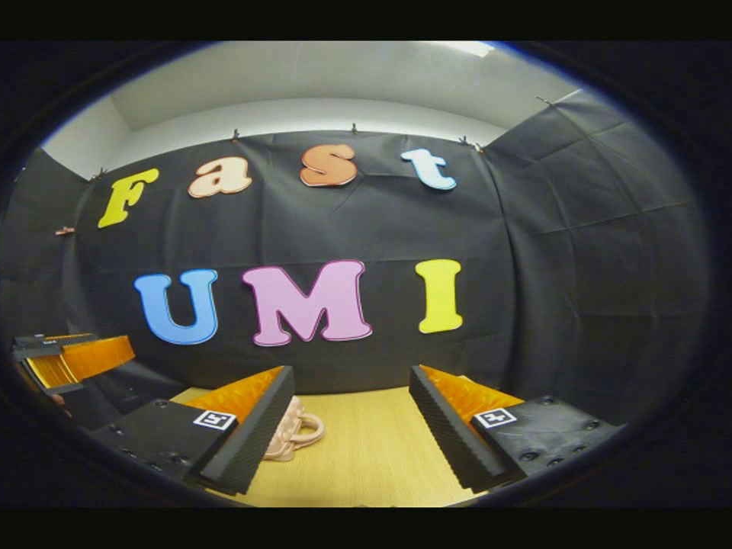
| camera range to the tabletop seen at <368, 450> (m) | 0.422 |
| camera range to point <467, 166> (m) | 0.854 |
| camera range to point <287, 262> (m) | 0.673 |
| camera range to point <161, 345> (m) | 0.543 |
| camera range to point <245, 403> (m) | 0.081 |
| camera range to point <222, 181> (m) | 0.643 |
